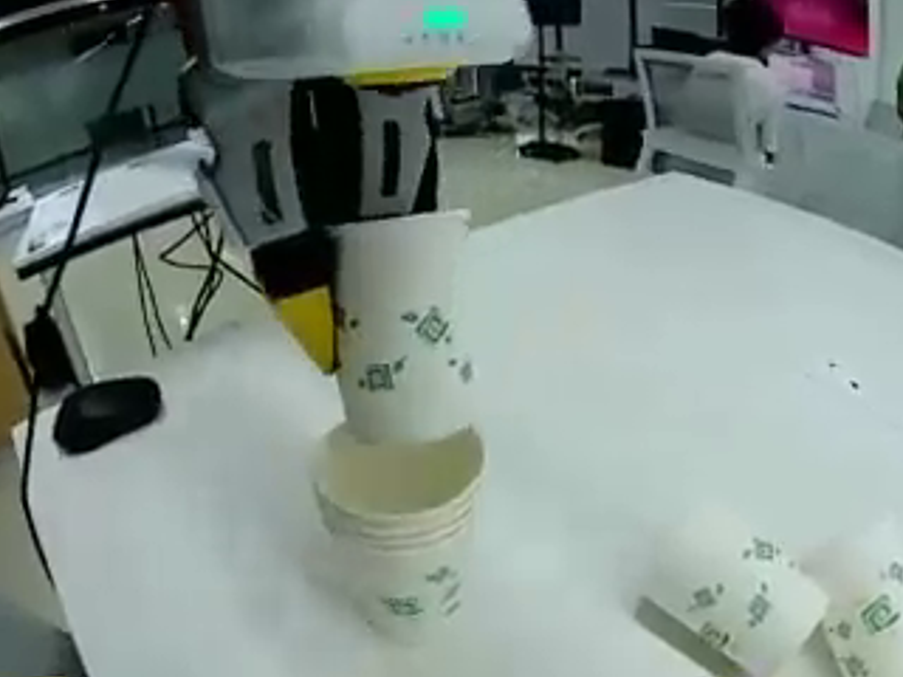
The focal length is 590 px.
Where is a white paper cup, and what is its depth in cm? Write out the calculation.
Position in the image: (407, 362)
Endpoints: (337, 327), (458, 327)
Apparent size = 458 − 337 = 121 px
True size ≈ 4.5 cm
Depth = focal length × true size / apparent size = 590 × 4.5 / 121 = 21.9 cm
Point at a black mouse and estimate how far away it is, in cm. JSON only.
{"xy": [105, 410], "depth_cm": 44.6}
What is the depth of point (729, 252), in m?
0.668
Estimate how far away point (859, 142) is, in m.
1.764
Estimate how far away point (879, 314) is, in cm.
51.6
